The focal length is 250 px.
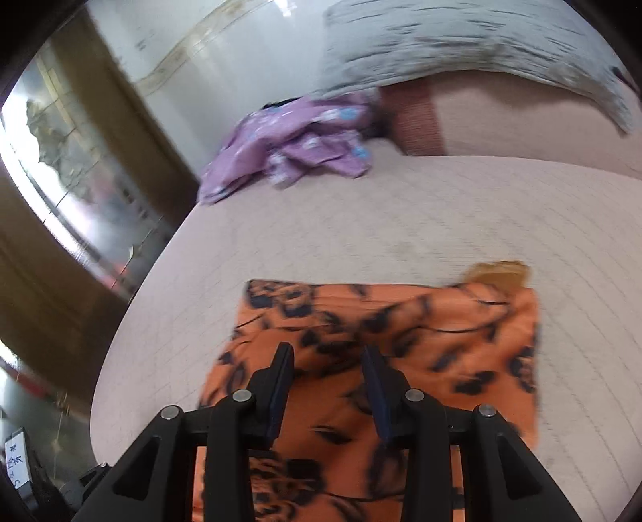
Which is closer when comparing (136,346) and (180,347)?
(180,347)

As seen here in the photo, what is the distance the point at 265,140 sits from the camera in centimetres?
39.2

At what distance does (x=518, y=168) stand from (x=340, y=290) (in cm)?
37.5

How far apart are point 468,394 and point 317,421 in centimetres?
8.9

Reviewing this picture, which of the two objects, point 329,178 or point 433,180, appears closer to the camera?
point 433,180

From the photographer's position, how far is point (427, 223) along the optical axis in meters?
0.265

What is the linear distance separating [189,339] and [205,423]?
25.5 cm

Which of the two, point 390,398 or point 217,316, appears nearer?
point 390,398

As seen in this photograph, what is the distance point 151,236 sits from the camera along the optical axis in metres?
0.763

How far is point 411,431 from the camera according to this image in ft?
0.208

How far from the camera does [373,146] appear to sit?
464mm

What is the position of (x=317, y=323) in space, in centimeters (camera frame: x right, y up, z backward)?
(-0.7, -3.0, -17.2)

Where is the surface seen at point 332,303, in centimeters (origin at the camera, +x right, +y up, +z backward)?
(0.4, -1.7, -18.2)

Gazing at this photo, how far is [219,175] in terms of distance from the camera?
1.739ft

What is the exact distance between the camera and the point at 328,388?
140mm

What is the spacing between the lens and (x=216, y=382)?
15.9 cm

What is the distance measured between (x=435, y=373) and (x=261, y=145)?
0.457 metres
